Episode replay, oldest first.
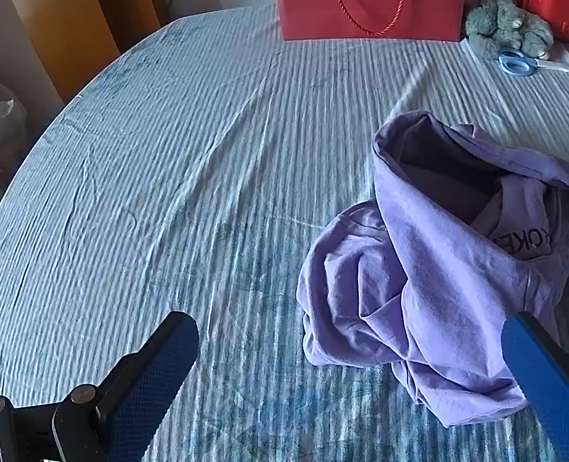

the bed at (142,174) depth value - 41 centimeters
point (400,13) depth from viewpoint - 43 centimeters
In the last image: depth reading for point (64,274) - 35 centimeters
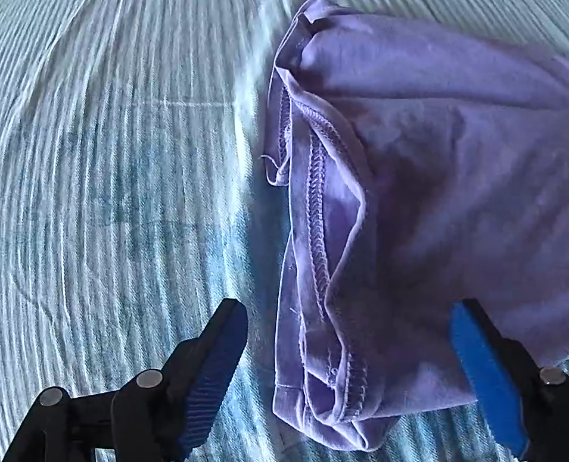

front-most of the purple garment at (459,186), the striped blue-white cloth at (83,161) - the purple garment
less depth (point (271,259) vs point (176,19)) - point (271,259)
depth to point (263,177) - 18 centimeters
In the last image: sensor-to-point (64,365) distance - 15 centimeters
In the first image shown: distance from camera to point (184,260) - 33 centimeters
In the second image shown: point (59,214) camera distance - 18 centimeters
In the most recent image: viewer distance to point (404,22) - 17 centimeters
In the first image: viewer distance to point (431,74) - 41 centimeters
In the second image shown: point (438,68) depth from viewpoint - 16 centimeters
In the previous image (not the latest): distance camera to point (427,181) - 23 centimeters
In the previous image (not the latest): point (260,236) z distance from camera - 33 centimeters
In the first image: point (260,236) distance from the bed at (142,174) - 18 centimeters
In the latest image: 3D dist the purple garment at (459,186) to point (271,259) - 9 centimeters
